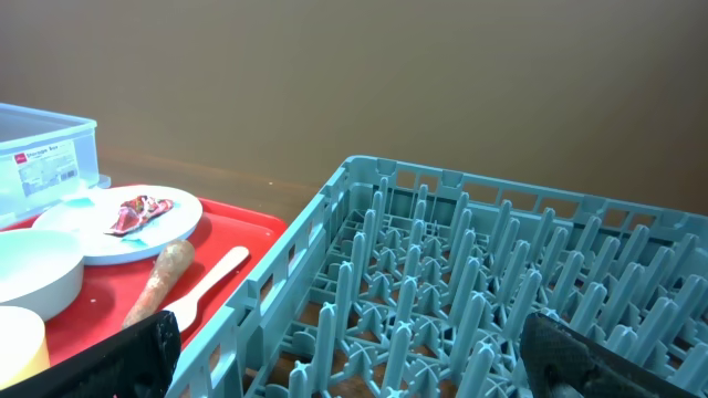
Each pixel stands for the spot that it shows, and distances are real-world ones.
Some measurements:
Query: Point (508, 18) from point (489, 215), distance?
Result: 11.0 in.
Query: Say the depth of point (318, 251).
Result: 15.4 in.
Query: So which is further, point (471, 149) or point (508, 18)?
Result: Point (471, 149).
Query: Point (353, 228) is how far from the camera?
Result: 20.1 in.
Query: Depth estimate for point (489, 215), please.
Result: 20.2 in.
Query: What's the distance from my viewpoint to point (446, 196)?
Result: 20.5 in.
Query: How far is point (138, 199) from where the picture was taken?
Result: 18.8 in.
